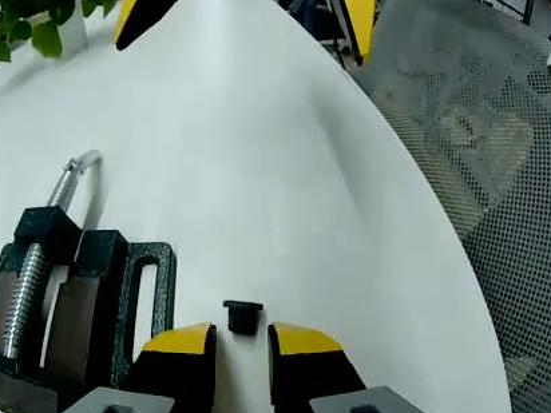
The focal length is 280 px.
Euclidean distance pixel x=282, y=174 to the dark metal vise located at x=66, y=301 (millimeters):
159
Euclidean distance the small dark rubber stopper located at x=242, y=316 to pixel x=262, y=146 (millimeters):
143
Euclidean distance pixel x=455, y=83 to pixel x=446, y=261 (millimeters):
158
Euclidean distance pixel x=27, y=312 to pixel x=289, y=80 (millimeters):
331
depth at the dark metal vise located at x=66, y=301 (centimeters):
10.0
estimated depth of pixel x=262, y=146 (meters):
0.224
